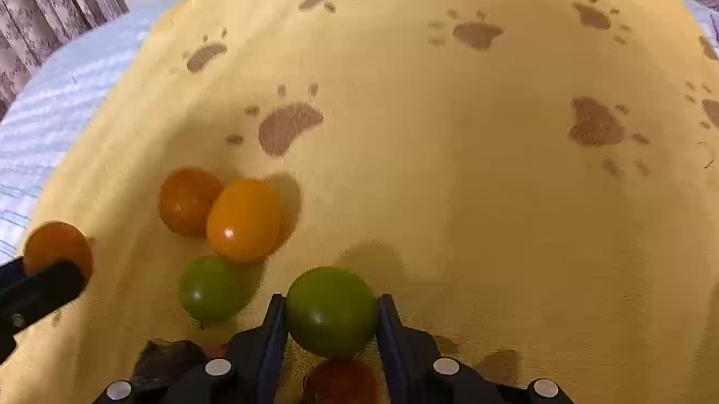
<question>If you ran np.flipud on the photo, which side would the yellow towel at x=539, y=160 appear on, left or right?
[1] right
[2] left</question>
<answer>1</answer>
<question>If a waterline drawn on the image rose steadily from its bottom edge, which of the smooth green fruit at x=331, y=305 or the largest orange at x=243, y=226 would it reach first?
[1] the smooth green fruit
[2] the largest orange</question>
<answer>1</answer>
